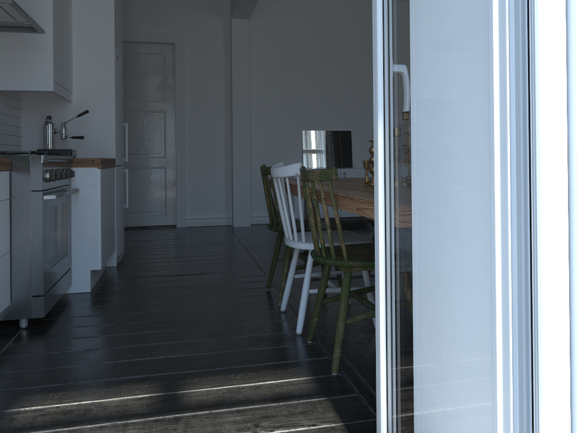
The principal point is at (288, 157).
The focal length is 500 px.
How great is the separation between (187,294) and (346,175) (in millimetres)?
3429

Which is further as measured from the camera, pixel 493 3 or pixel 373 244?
pixel 373 244

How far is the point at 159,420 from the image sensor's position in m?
1.64

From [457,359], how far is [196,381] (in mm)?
13115

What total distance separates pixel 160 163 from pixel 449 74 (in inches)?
421

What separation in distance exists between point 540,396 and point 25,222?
8.13ft

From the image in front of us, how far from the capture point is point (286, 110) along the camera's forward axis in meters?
6.67

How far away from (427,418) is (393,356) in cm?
176

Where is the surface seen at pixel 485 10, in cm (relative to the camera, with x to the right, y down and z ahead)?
(582, -432, 1461)

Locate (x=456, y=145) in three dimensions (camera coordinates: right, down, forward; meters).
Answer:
(5.00, -0.34, 14.74)

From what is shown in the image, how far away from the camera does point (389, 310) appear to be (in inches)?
254

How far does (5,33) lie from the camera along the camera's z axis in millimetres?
3274

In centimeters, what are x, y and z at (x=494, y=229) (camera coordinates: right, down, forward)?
(34, 12, 82)

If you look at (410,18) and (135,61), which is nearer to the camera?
(135,61)

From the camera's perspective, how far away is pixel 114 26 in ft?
13.3

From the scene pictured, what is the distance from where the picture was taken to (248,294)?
3169 mm

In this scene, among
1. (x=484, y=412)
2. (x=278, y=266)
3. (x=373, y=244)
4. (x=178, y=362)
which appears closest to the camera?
(x=178, y=362)

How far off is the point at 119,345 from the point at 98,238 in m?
1.12

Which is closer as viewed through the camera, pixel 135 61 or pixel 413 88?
pixel 135 61

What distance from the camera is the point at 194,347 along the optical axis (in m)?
2.27

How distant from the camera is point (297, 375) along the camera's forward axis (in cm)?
197

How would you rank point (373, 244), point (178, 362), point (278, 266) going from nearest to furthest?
point (178, 362), point (373, 244), point (278, 266)

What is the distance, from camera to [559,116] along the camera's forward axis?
2.42ft
